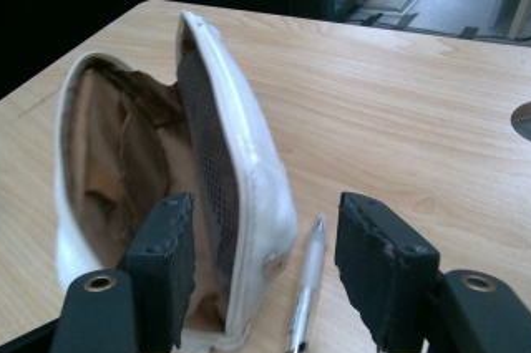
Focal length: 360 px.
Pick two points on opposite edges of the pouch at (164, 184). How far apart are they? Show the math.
Physical span ≈ 10.1 cm
Edges: (55, 184), (287, 184)
Apparent span = 287 − 55 = 232 px
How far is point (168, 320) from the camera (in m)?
0.074
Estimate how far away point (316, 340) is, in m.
0.195
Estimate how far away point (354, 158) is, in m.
0.266
